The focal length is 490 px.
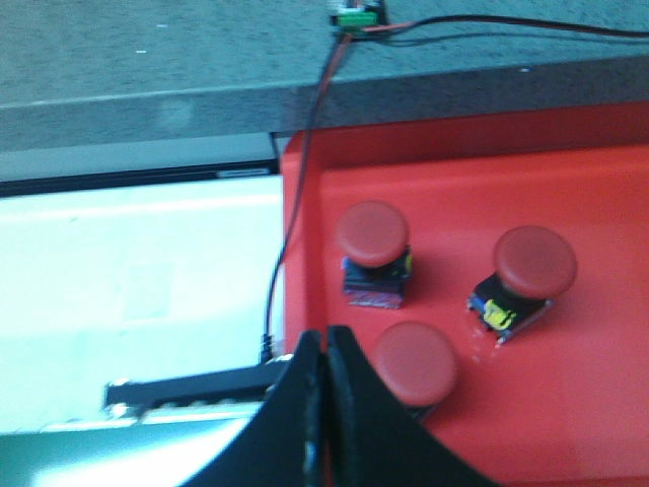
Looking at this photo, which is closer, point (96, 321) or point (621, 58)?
point (621, 58)

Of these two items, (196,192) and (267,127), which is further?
(196,192)

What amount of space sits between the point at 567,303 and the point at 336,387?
0.851 ft

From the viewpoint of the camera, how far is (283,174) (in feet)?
1.11

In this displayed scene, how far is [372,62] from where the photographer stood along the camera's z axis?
0.956 feet

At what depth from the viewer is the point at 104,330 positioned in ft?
1.07

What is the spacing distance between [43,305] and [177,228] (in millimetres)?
101

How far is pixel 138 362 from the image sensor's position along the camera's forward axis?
312mm

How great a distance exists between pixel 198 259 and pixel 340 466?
281 millimetres

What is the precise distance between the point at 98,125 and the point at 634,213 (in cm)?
35.0

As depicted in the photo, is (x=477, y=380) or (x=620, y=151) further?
(x=620, y=151)

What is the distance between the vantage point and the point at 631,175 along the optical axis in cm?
34.5

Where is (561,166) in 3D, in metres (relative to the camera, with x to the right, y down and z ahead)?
(0.165, -0.047, 0.353)

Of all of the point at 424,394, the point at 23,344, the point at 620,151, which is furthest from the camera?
the point at 620,151

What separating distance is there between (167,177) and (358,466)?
0.35 m

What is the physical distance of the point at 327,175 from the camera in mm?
368

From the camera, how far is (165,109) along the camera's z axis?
30.4 cm

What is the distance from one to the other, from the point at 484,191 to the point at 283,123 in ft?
0.49

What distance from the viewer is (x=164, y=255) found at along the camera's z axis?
351 millimetres

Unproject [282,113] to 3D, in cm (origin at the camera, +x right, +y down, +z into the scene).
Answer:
(-2.8, -7.5, 30.9)

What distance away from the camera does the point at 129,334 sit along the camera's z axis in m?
0.32

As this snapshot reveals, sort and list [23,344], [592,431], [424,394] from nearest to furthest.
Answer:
[424,394] < [592,431] < [23,344]

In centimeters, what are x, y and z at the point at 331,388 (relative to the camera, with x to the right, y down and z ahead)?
(0.1, 2.8, 9.1)
